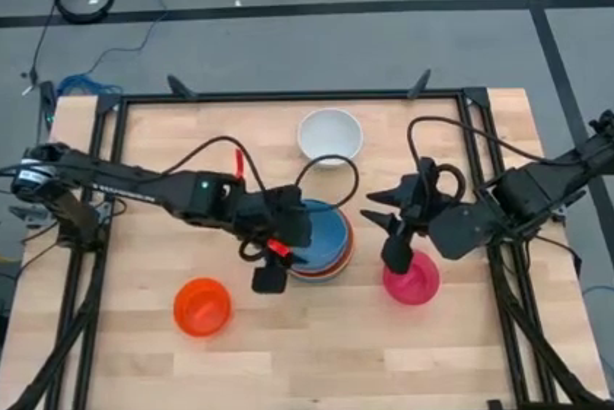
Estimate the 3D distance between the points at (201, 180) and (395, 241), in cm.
29.2
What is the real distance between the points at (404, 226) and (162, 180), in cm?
35.9
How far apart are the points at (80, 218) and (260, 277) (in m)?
0.382
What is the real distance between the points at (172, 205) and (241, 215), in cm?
9.9
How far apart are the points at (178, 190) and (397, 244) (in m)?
0.320
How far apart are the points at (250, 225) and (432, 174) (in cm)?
29.0
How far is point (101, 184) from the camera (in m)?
0.643
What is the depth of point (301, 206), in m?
0.742
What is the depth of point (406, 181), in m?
0.655
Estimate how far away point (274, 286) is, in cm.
72.9
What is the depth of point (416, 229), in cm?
68.8
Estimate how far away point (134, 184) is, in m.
0.655
